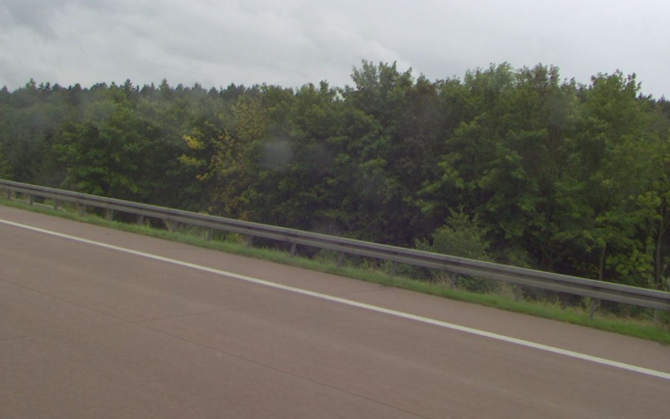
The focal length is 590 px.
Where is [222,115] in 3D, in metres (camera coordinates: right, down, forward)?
(-9.98, -8.03, 51.83)

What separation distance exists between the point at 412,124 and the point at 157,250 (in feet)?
101

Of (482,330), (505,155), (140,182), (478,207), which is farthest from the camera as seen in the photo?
(140,182)

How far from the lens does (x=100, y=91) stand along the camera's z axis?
60.9 m

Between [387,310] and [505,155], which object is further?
[505,155]

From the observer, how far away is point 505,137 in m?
41.2

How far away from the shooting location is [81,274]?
8.49 m

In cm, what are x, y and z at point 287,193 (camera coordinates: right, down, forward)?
(-416, -130, 5141)

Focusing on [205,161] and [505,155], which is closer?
[505,155]

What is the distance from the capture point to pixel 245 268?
1164 cm

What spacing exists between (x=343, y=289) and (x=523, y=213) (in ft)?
111

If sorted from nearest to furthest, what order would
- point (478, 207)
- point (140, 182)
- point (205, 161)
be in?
1. point (478, 207)
2. point (205, 161)
3. point (140, 182)

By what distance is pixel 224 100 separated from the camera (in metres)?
54.0

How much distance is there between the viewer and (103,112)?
2146 inches

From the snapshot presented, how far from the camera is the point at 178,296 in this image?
25.8ft

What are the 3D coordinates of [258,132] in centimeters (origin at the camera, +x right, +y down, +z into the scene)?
(-675, -651, 5157)

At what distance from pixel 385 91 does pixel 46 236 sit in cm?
3638

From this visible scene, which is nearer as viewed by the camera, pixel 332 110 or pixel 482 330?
pixel 482 330

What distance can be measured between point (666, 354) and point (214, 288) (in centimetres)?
665

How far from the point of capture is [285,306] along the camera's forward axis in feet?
27.1

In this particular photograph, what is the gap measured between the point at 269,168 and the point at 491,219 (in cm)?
1822

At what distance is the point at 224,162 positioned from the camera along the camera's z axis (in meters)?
50.8

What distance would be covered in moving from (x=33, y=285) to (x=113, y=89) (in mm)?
58352
